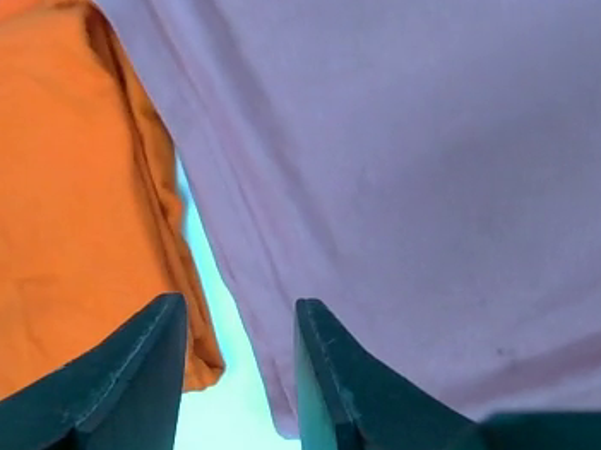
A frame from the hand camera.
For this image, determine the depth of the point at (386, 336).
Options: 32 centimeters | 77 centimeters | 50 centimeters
32 centimeters
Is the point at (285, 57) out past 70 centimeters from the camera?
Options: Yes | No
No
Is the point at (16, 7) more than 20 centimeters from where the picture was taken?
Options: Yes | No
Yes
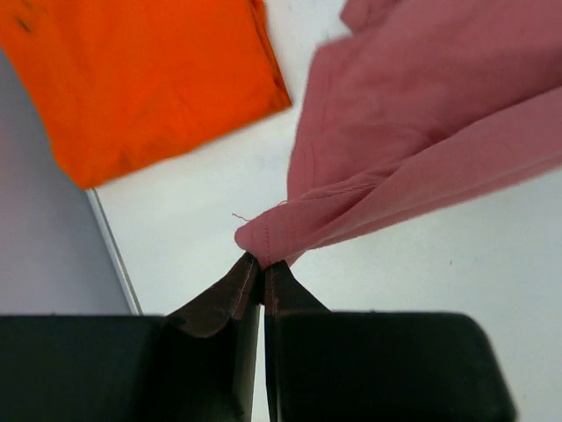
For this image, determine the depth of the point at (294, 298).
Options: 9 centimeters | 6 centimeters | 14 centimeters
9 centimeters
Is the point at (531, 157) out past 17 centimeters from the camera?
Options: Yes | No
Yes
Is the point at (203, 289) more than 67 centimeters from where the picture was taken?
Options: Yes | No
No
